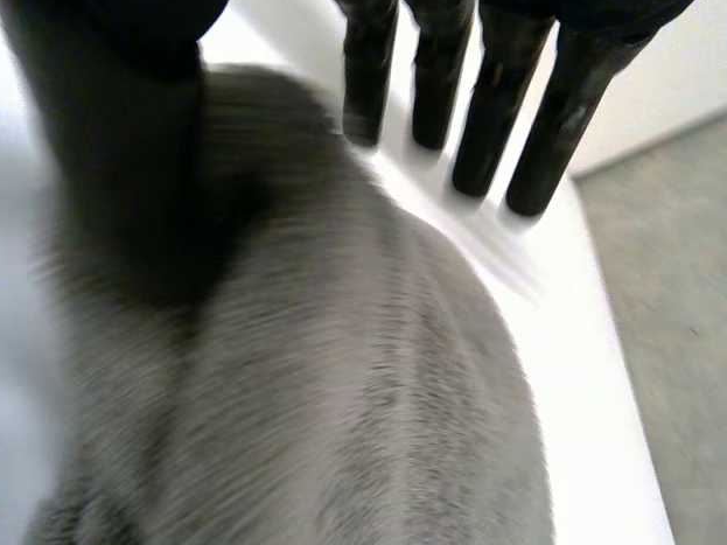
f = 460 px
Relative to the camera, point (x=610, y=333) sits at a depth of 70.5 cm.
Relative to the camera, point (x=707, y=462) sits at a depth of 59.6 cm.
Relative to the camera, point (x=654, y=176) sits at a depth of 80.8 cm.
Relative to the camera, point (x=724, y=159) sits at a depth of 74.0 cm.
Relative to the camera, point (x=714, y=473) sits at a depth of 58.6 cm.
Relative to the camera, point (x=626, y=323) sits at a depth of 73.4 cm.
